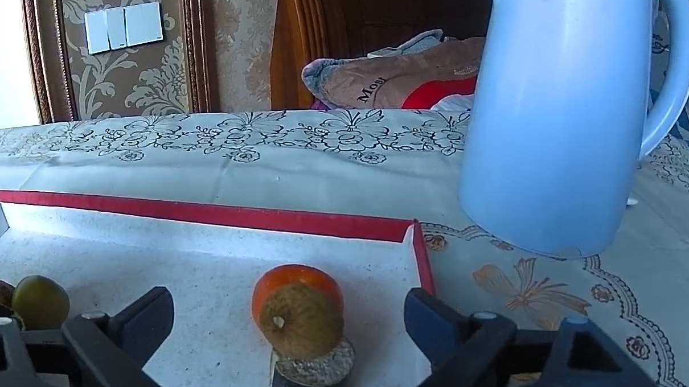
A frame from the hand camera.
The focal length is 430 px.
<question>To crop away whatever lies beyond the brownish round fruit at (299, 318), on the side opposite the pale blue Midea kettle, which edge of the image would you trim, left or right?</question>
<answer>left</answer>
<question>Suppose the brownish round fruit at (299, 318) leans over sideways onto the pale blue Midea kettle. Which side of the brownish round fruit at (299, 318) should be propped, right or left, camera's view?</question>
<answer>right</answer>
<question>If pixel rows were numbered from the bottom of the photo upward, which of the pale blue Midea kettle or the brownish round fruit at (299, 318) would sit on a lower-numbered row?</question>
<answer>the brownish round fruit</answer>
